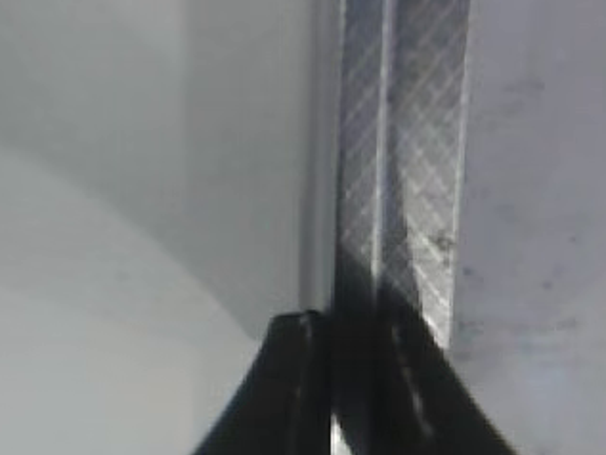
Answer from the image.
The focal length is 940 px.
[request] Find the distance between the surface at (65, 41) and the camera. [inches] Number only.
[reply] 4.3
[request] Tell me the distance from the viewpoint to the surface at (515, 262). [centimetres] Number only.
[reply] 12.7
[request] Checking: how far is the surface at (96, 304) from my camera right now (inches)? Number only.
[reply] 4.9
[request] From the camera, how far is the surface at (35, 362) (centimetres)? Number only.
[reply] 12.7
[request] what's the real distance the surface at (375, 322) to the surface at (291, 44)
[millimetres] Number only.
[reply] 35
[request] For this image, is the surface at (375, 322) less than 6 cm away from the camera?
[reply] no
